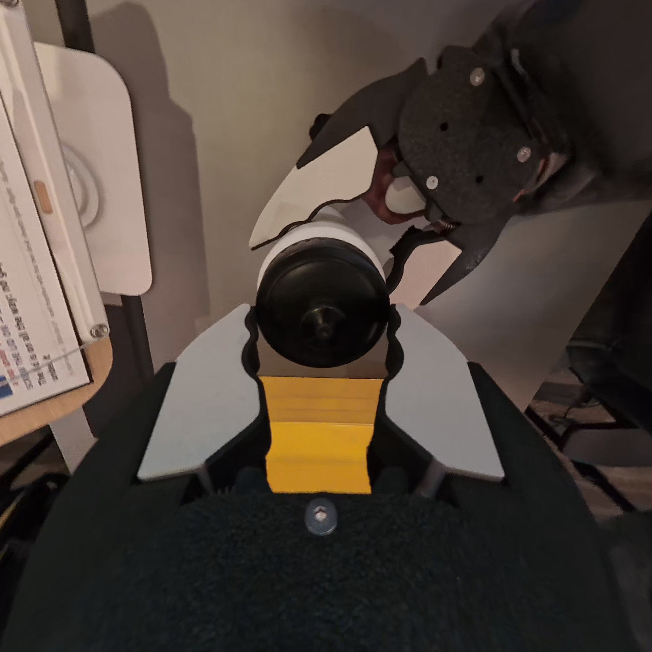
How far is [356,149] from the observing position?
138 mm

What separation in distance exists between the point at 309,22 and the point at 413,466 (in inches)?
13.37

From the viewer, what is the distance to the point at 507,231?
0.313m

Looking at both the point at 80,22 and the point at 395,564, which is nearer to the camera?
the point at 395,564

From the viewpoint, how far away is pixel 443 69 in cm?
11.9

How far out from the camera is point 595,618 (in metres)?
0.041

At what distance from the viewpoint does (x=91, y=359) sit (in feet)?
0.771

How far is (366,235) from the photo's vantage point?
314mm

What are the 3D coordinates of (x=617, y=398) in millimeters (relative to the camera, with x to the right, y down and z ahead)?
(433, 108, 407)

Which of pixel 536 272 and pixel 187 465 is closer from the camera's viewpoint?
pixel 187 465

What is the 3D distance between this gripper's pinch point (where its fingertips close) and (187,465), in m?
0.097

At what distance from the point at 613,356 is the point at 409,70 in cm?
46.8

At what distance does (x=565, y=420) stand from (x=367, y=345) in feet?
5.740

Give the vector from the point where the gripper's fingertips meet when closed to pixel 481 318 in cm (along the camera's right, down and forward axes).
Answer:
(20.7, 0.0, 22.0)

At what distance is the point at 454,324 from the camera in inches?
14.45

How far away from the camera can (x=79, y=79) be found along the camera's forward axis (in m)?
0.246

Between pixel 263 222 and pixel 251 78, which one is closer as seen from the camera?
pixel 263 222

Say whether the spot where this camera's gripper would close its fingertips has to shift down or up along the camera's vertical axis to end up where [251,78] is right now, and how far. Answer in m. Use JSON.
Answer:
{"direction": "up", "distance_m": 0.216}

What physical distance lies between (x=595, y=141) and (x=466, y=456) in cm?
8.3

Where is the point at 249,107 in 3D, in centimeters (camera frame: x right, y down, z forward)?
(-7.3, -20.8, 26.0)

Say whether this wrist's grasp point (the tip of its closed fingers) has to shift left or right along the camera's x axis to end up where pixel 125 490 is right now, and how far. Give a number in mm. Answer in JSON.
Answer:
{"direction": "left", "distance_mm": 40}

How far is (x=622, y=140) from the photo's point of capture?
0.063m

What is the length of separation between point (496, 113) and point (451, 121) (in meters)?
0.020

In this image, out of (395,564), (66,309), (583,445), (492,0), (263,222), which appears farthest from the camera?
(583,445)

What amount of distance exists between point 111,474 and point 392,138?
0.171 metres

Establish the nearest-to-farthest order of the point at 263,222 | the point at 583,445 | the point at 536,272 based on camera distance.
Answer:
the point at 263,222
the point at 536,272
the point at 583,445

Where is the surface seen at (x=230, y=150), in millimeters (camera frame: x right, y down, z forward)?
(-97, -176, 275)
